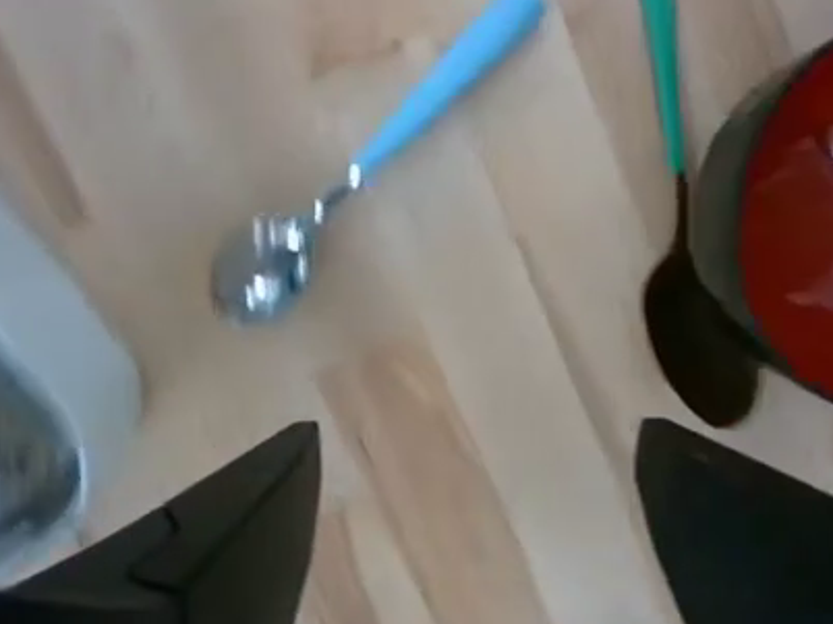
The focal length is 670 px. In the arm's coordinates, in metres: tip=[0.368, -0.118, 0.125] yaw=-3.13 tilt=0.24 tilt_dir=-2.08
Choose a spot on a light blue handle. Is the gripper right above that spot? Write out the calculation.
Light blue handle: at (494, 34)
Spot straight below the gripper: (404, 330)
Gap right in the image ≈ 0.031 m
Gap up in the image ≈ 0.102 m
Image right, in the arm's axes = (cos(yaw), sin(yaw)) = (cos(-3.13), sin(-3.13)) = (-1.000, -0.012)
Image up, in the arm's axes = (-sin(yaw), cos(yaw)) = (0.012, -1.000)
Move = gap right * image right + gap up * image up = 0.031 * (-1.000, -0.012) + 0.102 * (0.012, -1.000) = (-0.030, -0.102) m
New position = tip + move = (0.368, -0.118) + (-0.030, -0.102) = (0.338, -0.220) m
Distance to move = sqrt((-0.030)^2 + (-0.102)^2) = 0.106 m
Lined up (within 0.02 m)? 0.106 >= 0.02, so no
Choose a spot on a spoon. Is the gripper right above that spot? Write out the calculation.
Spoon: at (264, 260)
Spot straight below the gripper: (404, 330)
Gap right in the image ≈ -0.049 m
Gap up in the image ≈ 0.027 m
Image right, in the arm's axes = (cos(yaw), sin(yaw)) = (cos(-3.13), sin(-3.13)) = (-1.000, -0.012)
Image up, in the arm's axes = (-sin(yaw), cos(yaw)) = (0.012, -1.000)
Move = gap right * image right + gap up * image up = -0.049 * (-1.000, -0.012) + 0.027 * (0.012, -1.000) = (0.049, -0.026) m
New position = tip + move = (0.368, -0.118) + (0.049, -0.026) = (0.417, -0.144) m
Distance to move = sqrt(0.049^2 + (-0.026)^2) = 0.055 m
Lined up (within 0.02 m)? 0.055 >= 0.02, so no
